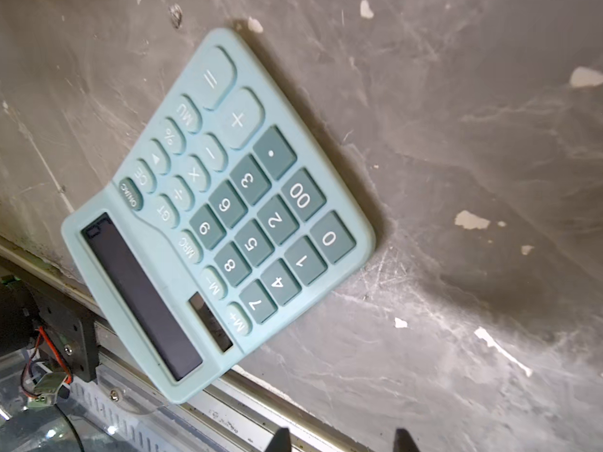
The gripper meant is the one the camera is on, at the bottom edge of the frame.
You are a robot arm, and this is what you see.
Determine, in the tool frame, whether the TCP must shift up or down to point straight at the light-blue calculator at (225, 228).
Up.

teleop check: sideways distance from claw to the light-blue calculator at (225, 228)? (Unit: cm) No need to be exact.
Left 6 centimetres.

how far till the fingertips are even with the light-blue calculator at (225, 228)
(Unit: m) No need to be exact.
0.09 metres.

